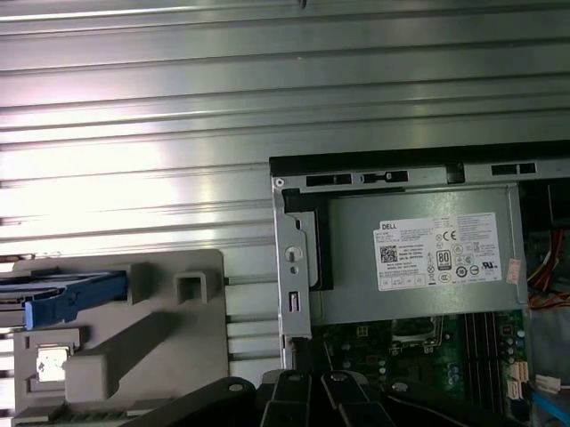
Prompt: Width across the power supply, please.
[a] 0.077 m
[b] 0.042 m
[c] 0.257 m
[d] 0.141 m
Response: [a] 0.077 m

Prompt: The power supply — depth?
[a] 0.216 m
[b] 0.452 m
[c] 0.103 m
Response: [a] 0.216 m

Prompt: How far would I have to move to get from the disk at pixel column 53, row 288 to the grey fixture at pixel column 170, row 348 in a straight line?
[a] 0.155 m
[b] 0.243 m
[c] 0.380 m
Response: [a] 0.155 m

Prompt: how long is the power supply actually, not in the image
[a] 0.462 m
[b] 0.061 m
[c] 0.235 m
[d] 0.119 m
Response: [d] 0.119 m

